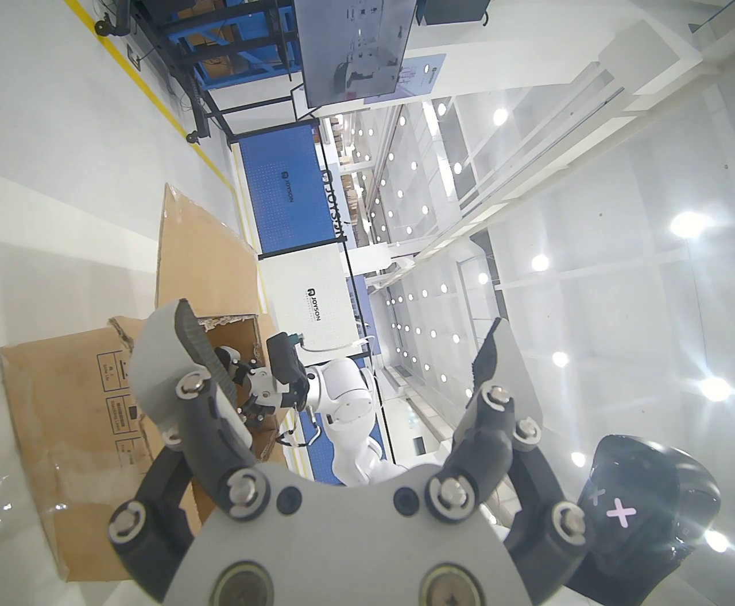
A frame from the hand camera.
[request] Give me the depth of the spot at pixel (328, 238). I need it in metres.
[reply] 3.21 m.
[request] Quick one: depth of the box seen at (68, 401)? I need it in metres.
[reply] 0.23 m.
[request] Tell me the distance between the spot at pixel (405, 256) and the box seen at (68, 401). I need it in metres.
[reply] 6.77 m.
